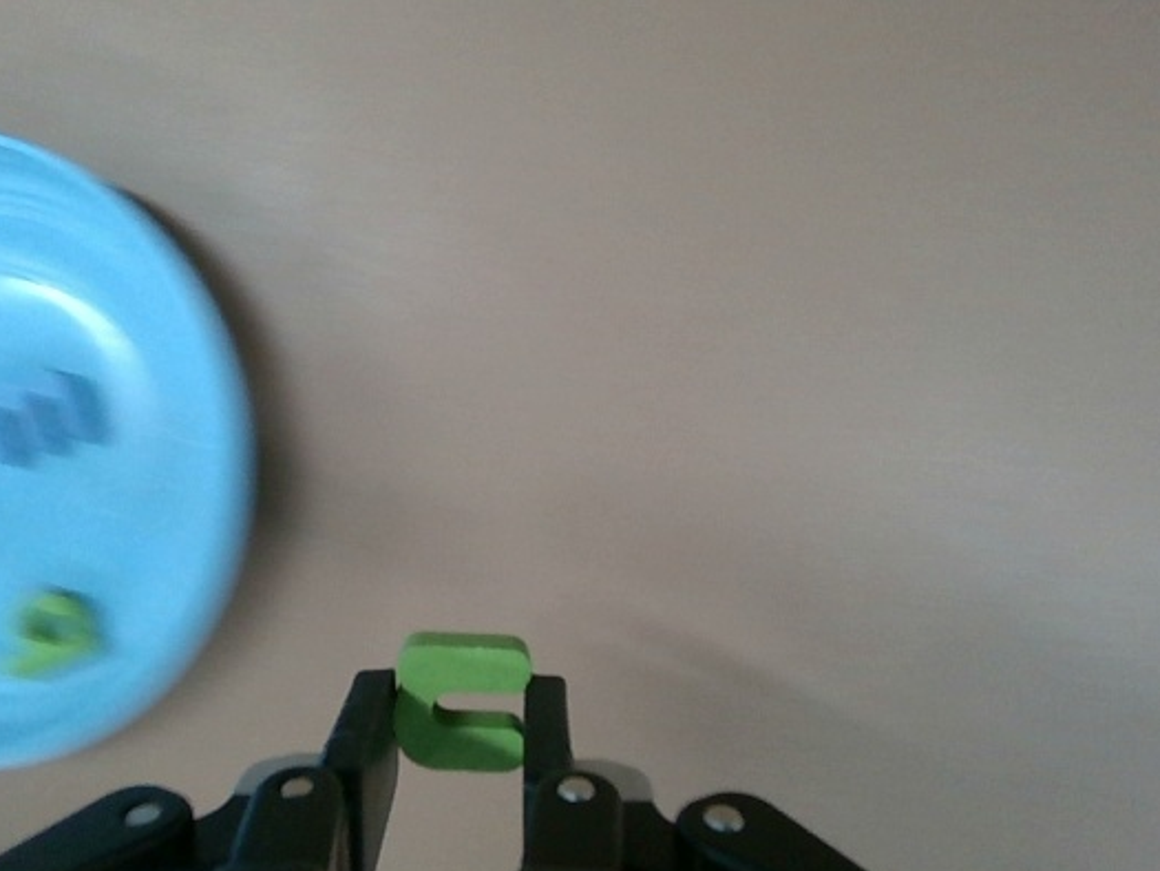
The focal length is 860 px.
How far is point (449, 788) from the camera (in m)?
0.276
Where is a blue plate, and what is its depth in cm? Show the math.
Location: (25, 432)
Endpoints: (25, 144), (25, 761)
Size in pixels = 761 - 144 = 617 px
Real size ≈ 18.8 cm
Distance from the camera = focal length × real size / size in pixels = 860 × 18.8 / 617 = 26.2 cm
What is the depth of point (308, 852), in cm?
10.0
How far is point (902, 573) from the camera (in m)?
0.258
